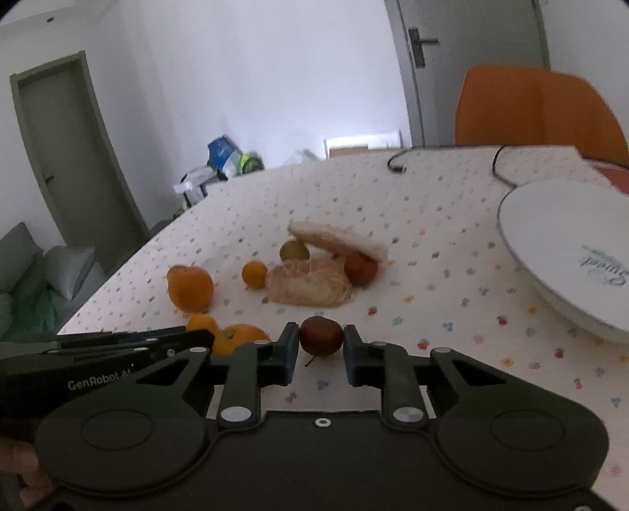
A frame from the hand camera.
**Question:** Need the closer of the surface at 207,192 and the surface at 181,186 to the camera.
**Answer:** I'd say the surface at 181,186.

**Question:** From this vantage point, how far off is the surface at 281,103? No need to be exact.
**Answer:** Maybe 163 cm.

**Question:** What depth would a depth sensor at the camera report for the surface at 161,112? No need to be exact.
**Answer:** Roughly 184 cm from the viewpoint.

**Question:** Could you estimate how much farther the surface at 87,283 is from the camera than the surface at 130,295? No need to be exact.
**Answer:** The gap is 88 cm.

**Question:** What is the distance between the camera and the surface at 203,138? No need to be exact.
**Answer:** Close to 191 cm.

